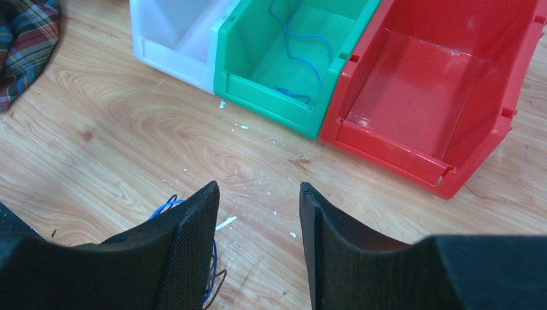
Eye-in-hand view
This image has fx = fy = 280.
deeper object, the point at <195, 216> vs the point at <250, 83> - The point at <250, 83>.
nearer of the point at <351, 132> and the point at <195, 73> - The point at <351, 132>.
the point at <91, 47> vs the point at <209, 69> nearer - The point at <209, 69>.
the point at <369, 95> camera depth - 11.5 inches.
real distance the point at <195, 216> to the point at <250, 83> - 7.7 inches.
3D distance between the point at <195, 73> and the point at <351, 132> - 6.9 inches.
